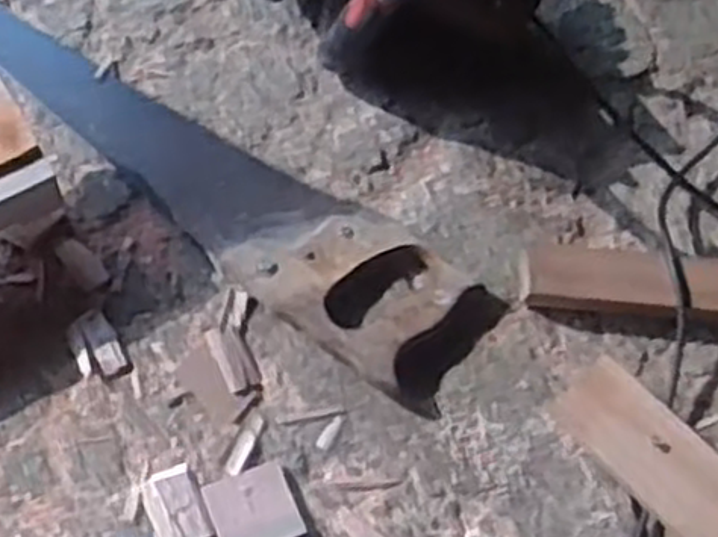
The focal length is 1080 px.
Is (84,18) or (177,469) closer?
(177,469)

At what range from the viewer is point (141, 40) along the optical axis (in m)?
0.928

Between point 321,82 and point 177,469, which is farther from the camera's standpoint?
point 321,82

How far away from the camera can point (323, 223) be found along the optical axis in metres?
0.849

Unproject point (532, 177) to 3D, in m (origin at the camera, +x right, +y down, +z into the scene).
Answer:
(0.143, -0.075, 0.893)

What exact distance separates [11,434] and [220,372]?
0.520 ft

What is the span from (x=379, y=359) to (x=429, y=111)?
231 mm

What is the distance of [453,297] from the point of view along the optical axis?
827mm

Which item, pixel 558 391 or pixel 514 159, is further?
pixel 514 159

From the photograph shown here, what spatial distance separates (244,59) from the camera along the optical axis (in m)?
0.925

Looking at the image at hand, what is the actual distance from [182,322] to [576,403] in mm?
300

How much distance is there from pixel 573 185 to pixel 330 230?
0.680 feet

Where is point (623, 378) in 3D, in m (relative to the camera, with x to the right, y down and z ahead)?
(0.193, 0.081, 0.799)

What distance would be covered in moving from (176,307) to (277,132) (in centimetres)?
17.5

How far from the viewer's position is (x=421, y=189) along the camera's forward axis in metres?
0.884

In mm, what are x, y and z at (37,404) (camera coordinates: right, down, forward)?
(-239, 101, 797)

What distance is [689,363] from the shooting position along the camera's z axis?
83.6 centimetres

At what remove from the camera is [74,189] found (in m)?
0.879

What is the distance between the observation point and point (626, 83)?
0.942 metres

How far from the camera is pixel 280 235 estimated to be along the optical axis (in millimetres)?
842

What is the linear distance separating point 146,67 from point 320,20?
0.158 m
